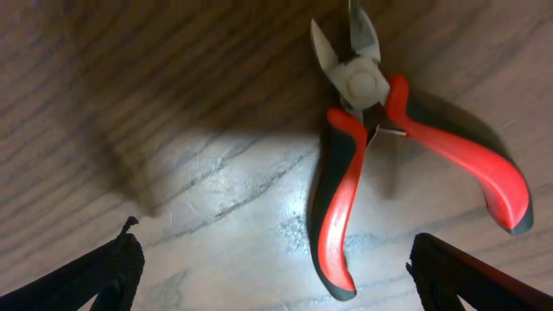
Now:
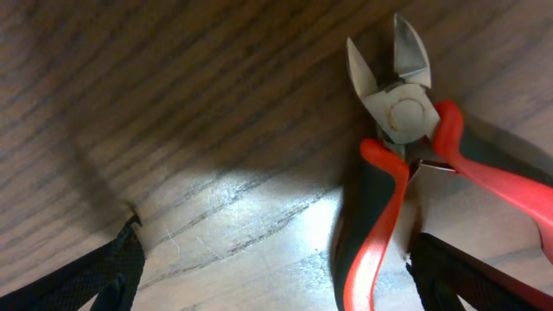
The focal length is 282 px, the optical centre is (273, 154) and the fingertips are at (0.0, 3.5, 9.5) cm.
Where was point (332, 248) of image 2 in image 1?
[308, 211]
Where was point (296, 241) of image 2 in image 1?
[276, 205]
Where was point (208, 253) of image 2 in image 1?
[198, 218]
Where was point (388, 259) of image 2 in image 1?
[358, 222]
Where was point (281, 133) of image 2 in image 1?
[260, 104]
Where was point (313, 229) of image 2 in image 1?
[290, 193]
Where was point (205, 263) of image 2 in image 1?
[195, 228]
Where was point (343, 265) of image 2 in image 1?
[316, 228]
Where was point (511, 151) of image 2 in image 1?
[455, 120]
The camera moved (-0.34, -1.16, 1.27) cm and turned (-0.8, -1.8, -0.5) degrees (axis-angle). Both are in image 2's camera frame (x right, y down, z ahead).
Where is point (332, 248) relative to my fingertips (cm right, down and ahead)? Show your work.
Match in image 1: (308, 211)
Lens distortion: small
Without the rotation = (308, 211) rotated by (0.8, 1.8, 0.5) degrees = (316, 207)
Disparity in y = 207 − 248 = -41 px
Pixels from centre = 207 − 154 = 53 px
Depth = (focal length × move down − pixels from centre × move ahead) ÷ disparity = (282 × (-1.16) − 53 × 1.27) ÷ (-41) = (-327.12 − 67.31) ÷ (-41) = -394.43 ÷ (-41) = 9.6 cm
Right of the camera = (x − centre x) × depth ÷ focal length = (332 − 273) × 9.6 ÷ 282 = 2.0 cm
Down from the camera = (y − centre y) × depth ÷ focal length = (248 − 154) × 9.6 ÷ 282 = 3.2 cm
From the fingertips = (right, down, depth) − fingertips = (2.0, 3.2, 9.6) − (0.0, 3.5, 9.5) = (2.0, -0.3, 0.1) cm
Between the fingers? maybe
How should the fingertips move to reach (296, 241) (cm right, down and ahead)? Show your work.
Match in image 1: (276, 205)
Lens distortion: small
Without the rotation = (276, 205) rotated by (0.8, 1.8, 0.5) degrees = (284, 201)
Disparity in y = 201 − 241 = -40 px
Pixels from centre = 201 − 154 = 47 px
Depth = (focal length × move down − pixels from centre × move ahead) ÷ disparity = (282 × (-1.16) − 47 × 1.27) ÷ (-40) = (-327.12 − 59.69) ÷ (-40) = -386.81 ÷ (-40) = 9.7 cm
Right of the camera = (x − centre x) × depth ÷ focal length = (296 − 273) × 9.7 ÷ 282 = 0.8 cm
Down from the camera = (y − centre y) × depth ÷ focal length = (241 − 154) × 9.7 ÷ 282 = 3.0 cm
From the fingertips = (right, down, depth) − fingertips = (0.8, 3.0, 9.7) − (0.0, 3.5, 9.5) = (0.8, -0.5, 0.2) cm
Between the fingers? yes
